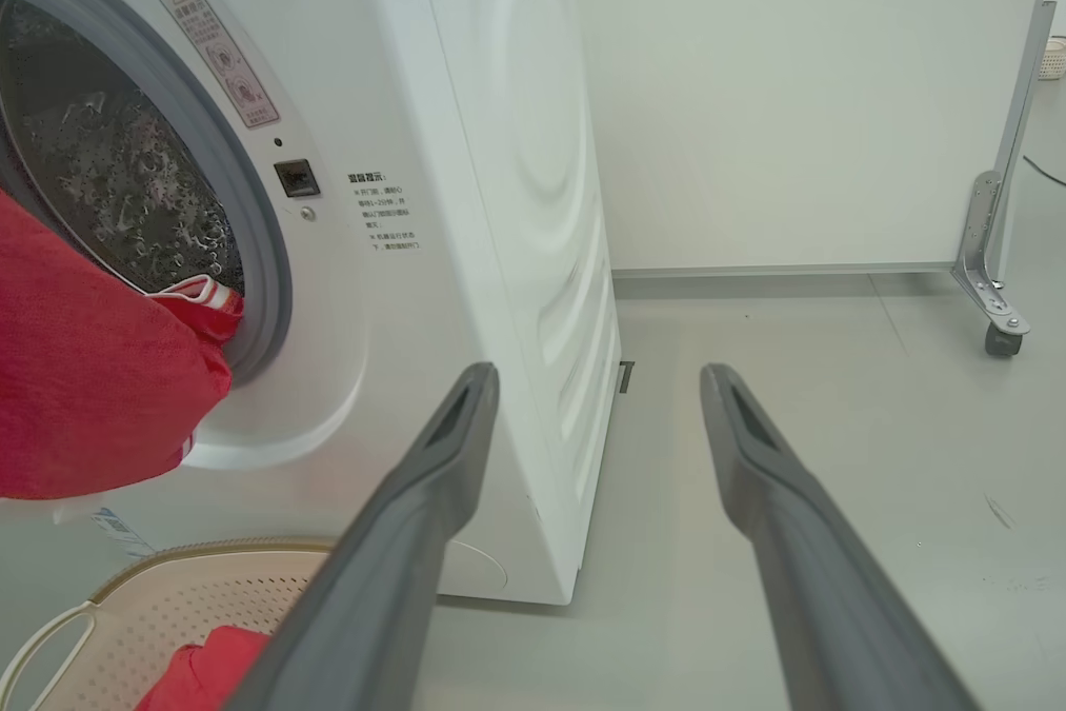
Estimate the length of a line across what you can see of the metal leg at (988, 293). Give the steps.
True span: about 25.3 cm
Opposite edges: (971, 195), (1000, 355)
Span in pixels = sqrt((1000 - 971)^2 + (355 - 195)^2) = 163 px
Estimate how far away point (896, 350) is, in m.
0.80
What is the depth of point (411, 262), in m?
0.30
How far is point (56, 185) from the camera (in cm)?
43.2
